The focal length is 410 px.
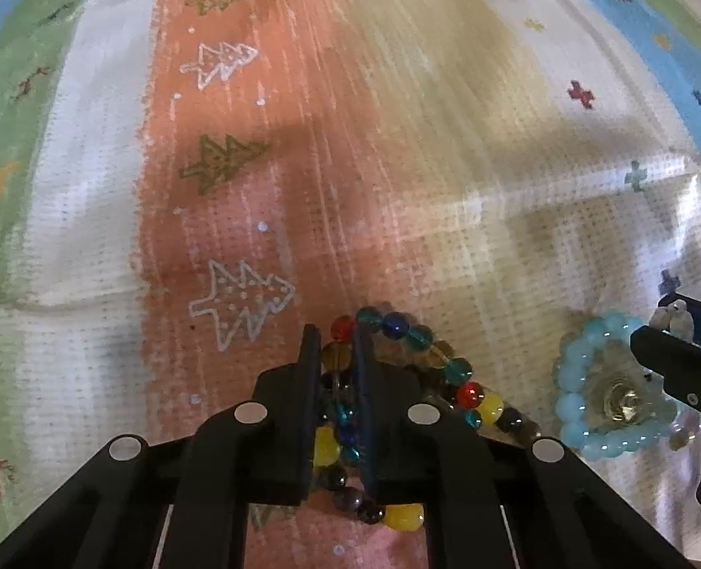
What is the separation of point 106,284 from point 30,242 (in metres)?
0.05

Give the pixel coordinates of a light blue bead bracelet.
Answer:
[588, 383]

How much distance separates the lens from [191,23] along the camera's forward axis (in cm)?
19.2

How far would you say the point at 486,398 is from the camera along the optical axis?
136mm

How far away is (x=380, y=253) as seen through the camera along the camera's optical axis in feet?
0.51

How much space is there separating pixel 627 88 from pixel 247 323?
0.25 m

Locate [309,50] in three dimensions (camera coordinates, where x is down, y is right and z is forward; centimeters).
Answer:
(-12.2, -2.1, 18.6)

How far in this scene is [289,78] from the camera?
0.18 meters

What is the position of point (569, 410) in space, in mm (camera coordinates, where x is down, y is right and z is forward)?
(51, 85, 136)

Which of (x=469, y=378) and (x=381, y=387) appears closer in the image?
(x=381, y=387)

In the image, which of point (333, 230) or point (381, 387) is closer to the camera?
point (381, 387)

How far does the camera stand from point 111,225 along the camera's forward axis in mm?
153

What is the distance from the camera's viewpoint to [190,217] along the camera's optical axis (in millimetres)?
156

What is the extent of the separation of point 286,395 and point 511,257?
0.359ft

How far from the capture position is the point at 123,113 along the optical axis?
171 millimetres

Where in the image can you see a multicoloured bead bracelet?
(466,391)

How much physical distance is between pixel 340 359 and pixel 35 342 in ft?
0.43

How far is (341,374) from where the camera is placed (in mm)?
140
